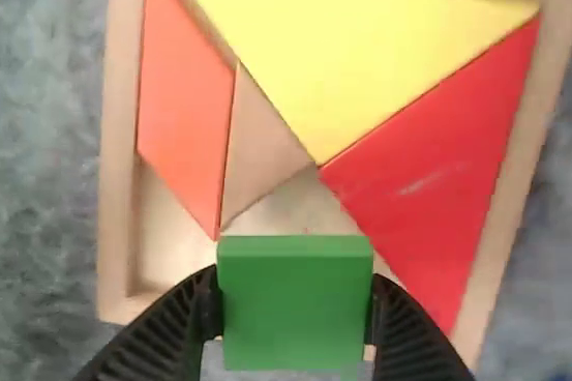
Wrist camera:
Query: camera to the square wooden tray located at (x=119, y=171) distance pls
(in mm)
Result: Estimated at 140 millimeters.
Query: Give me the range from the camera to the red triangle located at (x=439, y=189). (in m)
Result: Depth: 0.133 meters.
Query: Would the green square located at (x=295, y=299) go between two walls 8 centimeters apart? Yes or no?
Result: Yes.
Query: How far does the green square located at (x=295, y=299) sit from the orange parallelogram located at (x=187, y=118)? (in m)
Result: Close to 0.059 meters.
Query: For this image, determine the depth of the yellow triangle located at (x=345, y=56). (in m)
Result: Maybe 0.126 meters.
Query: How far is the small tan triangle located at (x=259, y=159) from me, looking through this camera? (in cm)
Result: I'd estimate 13.6 centimeters.
